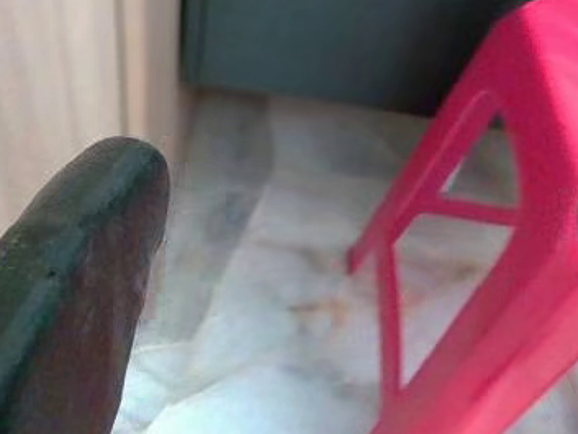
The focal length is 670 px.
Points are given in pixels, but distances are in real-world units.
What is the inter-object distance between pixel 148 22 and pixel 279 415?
0.444 metres

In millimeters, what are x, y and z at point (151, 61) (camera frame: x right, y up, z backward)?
(-101, 115, -490)

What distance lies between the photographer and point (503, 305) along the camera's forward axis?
0.452 metres

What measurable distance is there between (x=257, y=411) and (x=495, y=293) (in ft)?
1.137

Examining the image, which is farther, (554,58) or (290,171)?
(290,171)

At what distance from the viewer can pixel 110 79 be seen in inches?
19.12

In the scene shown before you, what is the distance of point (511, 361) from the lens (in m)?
0.462

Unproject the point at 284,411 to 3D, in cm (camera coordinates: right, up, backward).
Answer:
(-0.4, -20.5, -72.9)

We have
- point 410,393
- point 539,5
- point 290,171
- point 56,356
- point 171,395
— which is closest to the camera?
point 56,356

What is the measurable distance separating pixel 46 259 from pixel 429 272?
83.3 centimetres

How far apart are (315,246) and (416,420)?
1.143 ft

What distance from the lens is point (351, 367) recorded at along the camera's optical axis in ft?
2.550

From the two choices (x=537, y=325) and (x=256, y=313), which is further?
(x=256, y=313)

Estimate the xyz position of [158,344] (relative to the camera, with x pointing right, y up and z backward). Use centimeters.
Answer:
(-14.2, -13.8, -75.4)

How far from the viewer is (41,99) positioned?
19.90 inches

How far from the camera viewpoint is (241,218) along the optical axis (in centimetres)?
88.4

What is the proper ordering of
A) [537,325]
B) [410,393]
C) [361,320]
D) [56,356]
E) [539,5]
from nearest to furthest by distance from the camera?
1. [56,356]
2. [537,325]
3. [539,5]
4. [410,393]
5. [361,320]

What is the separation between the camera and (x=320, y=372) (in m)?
0.766

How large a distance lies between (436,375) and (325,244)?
362 mm

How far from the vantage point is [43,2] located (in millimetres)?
437

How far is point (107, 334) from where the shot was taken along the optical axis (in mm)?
82

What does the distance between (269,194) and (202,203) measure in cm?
9.3

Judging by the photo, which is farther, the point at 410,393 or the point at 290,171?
the point at 290,171
